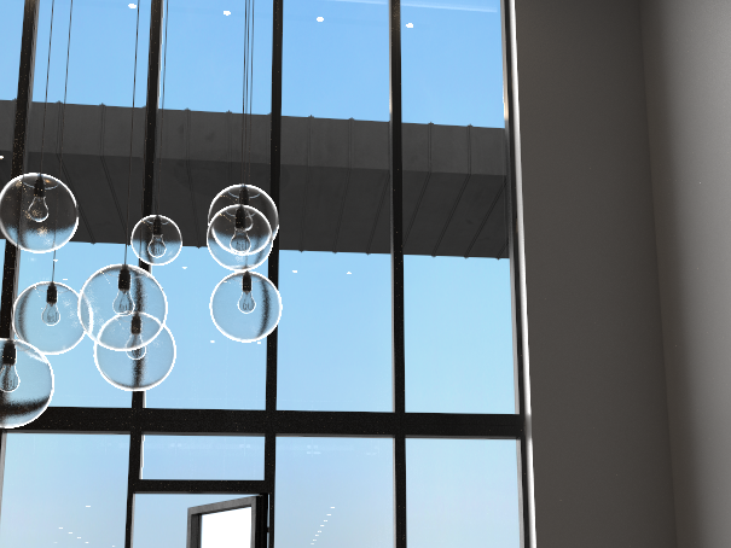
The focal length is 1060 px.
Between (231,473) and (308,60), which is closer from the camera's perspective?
(231,473)

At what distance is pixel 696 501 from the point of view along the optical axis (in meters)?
6.47

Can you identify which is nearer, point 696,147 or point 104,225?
point 696,147

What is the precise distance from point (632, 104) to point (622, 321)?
1663mm

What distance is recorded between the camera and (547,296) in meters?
7.22

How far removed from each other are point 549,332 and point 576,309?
0.27 metres

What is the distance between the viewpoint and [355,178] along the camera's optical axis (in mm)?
7665

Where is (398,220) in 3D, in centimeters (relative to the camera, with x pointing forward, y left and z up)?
(748, -23, 37)

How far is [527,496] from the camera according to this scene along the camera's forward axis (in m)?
6.91

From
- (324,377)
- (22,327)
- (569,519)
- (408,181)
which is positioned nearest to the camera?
(22,327)

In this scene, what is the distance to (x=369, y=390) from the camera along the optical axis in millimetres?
7155

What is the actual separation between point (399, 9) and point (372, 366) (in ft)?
8.86

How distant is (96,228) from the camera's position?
7346 mm

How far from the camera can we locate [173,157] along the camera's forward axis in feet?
24.9

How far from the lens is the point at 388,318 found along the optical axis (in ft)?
24.1

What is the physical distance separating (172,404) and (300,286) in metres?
1.19

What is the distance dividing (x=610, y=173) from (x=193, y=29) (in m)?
3.17

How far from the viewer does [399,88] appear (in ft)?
25.7

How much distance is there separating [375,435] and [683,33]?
11.1ft

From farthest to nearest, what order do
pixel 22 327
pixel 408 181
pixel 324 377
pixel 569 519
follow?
pixel 408 181 > pixel 324 377 > pixel 569 519 > pixel 22 327

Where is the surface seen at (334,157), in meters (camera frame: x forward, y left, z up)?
(7.70, 0.22, 0.82)

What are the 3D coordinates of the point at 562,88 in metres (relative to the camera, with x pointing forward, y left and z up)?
(7.77, -1.43, 1.33)

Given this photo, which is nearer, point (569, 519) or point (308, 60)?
point (569, 519)
